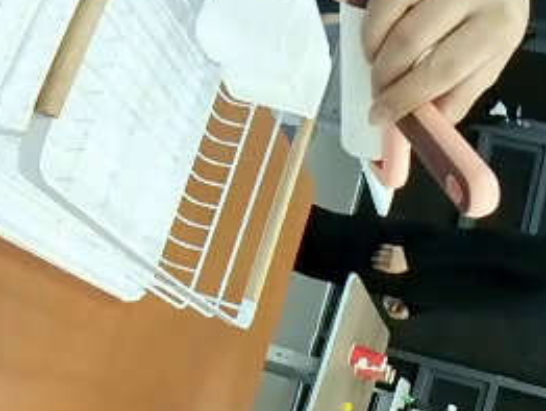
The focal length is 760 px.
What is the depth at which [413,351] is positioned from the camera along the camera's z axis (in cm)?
487.7

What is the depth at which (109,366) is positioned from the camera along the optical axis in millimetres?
767

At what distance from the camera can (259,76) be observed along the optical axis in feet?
2.664

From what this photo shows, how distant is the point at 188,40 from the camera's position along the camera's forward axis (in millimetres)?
785

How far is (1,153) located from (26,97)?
0.048 meters

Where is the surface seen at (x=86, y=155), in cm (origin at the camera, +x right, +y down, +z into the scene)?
(-16.4, -4.5, 65.1)

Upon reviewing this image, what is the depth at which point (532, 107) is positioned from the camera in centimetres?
515.3

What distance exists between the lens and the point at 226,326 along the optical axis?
1073 mm

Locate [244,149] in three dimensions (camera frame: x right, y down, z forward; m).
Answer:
(-0.037, -0.074, 0.995)

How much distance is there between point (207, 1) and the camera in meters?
0.780

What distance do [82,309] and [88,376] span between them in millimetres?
82

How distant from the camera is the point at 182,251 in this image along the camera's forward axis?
87.3 cm

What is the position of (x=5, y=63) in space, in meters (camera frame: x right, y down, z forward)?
(-0.192, -0.104, 0.517)

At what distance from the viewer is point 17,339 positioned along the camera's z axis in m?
0.606
